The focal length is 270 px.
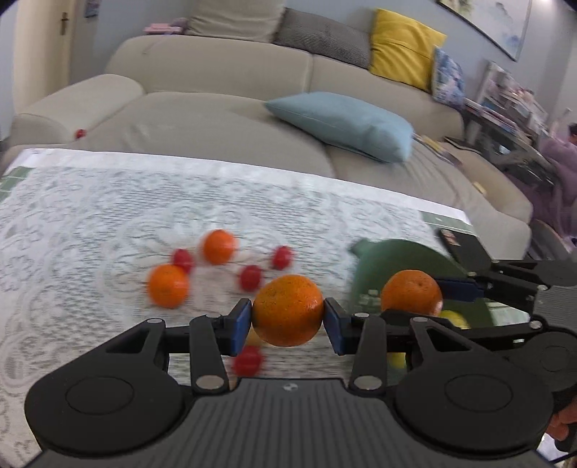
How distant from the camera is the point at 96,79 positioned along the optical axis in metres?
0.74

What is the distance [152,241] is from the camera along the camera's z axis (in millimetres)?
325

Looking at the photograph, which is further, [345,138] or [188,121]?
[345,138]

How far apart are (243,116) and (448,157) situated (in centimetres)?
88.0

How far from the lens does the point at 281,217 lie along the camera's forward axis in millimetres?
431

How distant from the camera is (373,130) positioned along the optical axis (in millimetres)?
683

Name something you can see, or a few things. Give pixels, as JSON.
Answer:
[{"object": "lace-covered bench", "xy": [89, 215]}]

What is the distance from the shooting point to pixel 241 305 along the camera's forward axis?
133 millimetres

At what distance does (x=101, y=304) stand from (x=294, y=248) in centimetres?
26.5

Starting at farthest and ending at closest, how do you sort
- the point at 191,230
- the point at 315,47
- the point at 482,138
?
the point at 482,138 → the point at 315,47 → the point at 191,230

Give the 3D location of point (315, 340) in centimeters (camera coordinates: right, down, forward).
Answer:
(2.8, 10.9, 27.8)

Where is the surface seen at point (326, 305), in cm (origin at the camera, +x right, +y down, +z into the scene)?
(2.0, 3.5, 14.3)

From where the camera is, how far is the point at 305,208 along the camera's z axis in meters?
0.47

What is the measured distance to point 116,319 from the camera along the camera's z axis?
9.15 inches

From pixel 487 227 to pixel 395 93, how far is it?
0.81 meters

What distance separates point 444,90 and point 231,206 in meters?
1.39

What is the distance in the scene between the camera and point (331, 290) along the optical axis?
0.34 meters

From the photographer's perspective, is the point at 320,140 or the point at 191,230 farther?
the point at 320,140
